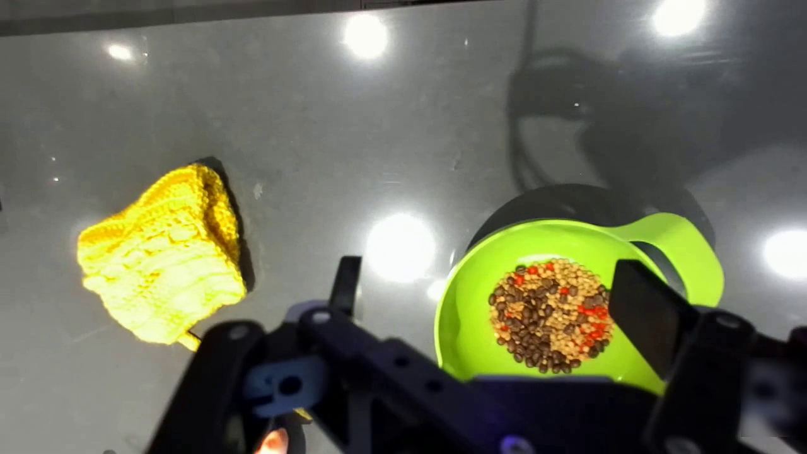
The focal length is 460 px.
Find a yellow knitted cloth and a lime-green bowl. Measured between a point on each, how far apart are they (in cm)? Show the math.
Yellow knitted cloth: at (163, 258), depth ≈ 46.4 cm
Lime-green bowl: at (461, 328), depth ≈ 42.9 cm
Gap in the image plane ≈ 30.1 cm
Depth gap = 46.4 - 42.9 = 3.5 cm
Total distance = √(gap in the image plane² + depth gap²) = √(30.1² + 3.5²) = 30.3 cm
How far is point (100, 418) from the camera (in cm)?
56.1
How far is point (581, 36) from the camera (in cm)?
41.2
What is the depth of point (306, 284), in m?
0.490
